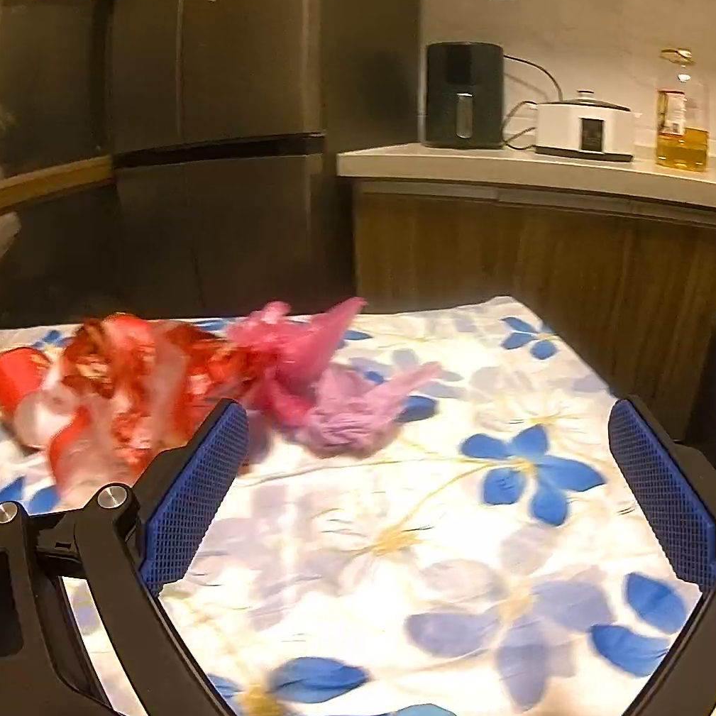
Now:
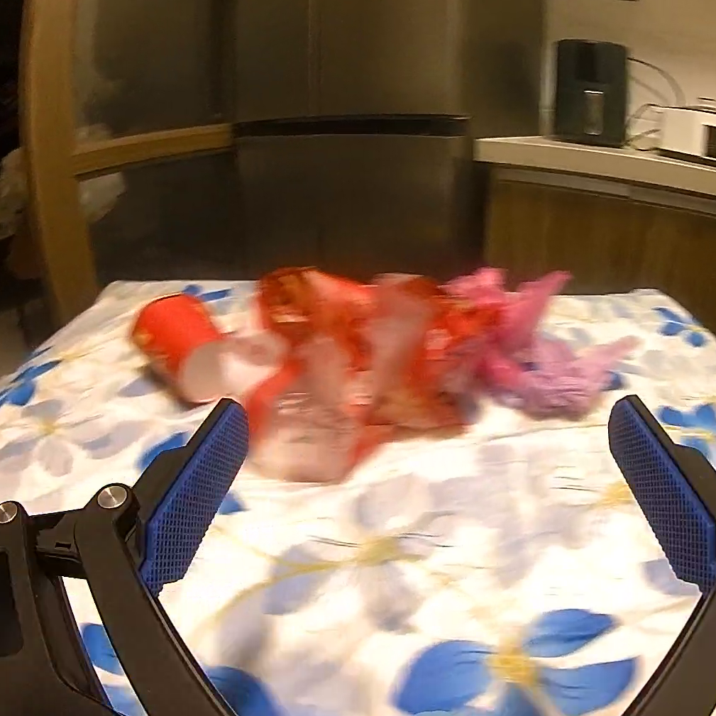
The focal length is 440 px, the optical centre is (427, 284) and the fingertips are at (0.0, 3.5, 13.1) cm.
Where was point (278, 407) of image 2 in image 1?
[71, 454]
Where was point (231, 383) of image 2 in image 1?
[41, 432]
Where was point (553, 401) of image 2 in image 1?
[331, 440]
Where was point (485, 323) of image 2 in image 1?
[241, 367]
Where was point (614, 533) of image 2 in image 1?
[380, 582]
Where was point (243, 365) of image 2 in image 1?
[49, 415]
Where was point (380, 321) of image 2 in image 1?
[155, 368]
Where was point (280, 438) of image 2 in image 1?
[74, 481]
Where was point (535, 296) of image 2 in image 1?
[322, 329]
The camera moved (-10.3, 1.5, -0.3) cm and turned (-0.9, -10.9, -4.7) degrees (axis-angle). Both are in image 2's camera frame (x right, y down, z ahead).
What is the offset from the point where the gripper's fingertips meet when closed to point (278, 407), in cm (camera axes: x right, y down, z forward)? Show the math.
In image 1: (71, 454)
Lens distortion: too large to triangulate
Depth by eye: about 23.1 cm
Right of the camera: about -8.4 cm
Down from the camera: about 6.9 cm
Offset = (right, down, depth) - fingertips = (-8.4, 6.9, 23.1) - (0.0, 3.5, 13.1) = (-8.4, 3.4, 10.0) cm
Between the fingers? no
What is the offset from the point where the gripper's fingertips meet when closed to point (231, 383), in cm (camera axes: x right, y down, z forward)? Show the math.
In image 1: (41, 432)
Lens distortion: too large to triangulate
Depth by eye: about 24.4 cm
Right of the camera: about -11.9 cm
Down from the camera: about 6.0 cm
Offset = (right, down, depth) - fingertips = (-11.9, 6.0, 24.4) - (0.0, 3.5, 13.1) = (-11.9, 2.5, 11.3) cm
Between the fingers? no
